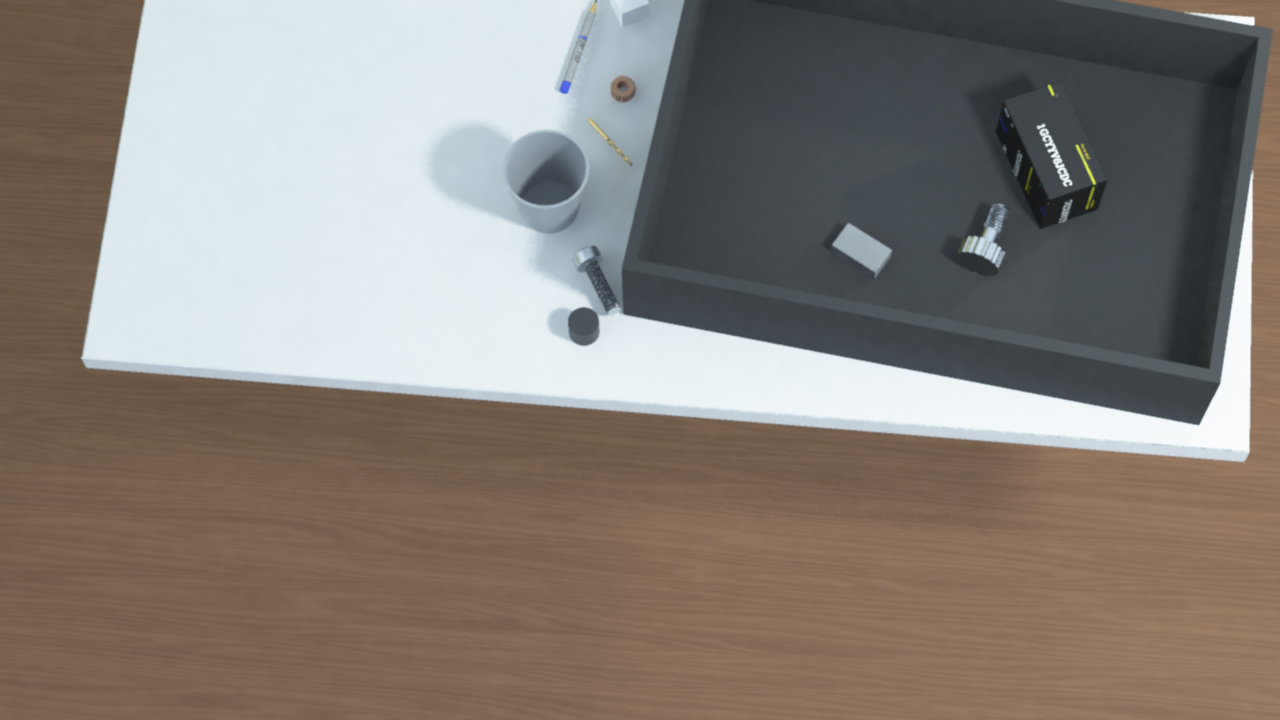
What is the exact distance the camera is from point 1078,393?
2.859 meters

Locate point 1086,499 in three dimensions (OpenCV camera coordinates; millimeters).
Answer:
(586, 183, 3703)

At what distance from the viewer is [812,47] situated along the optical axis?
3.032 metres

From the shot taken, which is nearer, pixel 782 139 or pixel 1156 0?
pixel 782 139

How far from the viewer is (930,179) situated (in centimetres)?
297.3

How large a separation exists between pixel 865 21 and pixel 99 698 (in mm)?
1359

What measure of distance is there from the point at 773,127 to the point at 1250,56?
50.2cm

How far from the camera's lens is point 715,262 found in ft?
9.647

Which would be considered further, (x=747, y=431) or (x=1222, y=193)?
(x=747, y=431)

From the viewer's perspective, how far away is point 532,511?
12.156ft

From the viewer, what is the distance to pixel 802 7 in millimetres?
3044

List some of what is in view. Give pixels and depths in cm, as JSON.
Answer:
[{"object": "bolt", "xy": [596, 276], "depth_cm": 291.5}, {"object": "box", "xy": [1051, 155], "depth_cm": 289.9}]

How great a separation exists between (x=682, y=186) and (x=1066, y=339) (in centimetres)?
43.2

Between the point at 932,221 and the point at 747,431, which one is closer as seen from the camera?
the point at 932,221

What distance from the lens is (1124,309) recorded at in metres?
2.916

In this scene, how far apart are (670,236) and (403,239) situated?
28.0 cm

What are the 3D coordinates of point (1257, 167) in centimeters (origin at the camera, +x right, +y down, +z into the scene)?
(84.9, -26.5, 387.8)

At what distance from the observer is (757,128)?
2997mm
